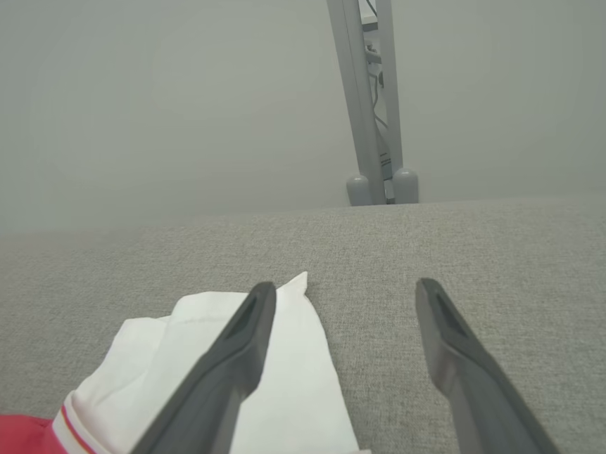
* **range to the point at (280, 104):** 51.3 centimetres.
* **real distance the point at (13, 96) to the point at (280, 104):** 46.1 centimetres.
* **depth at the point at (13, 96):** 62.6 centimetres.
* **estimated depth of the point at (31, 59):** 57.2 centimetres.
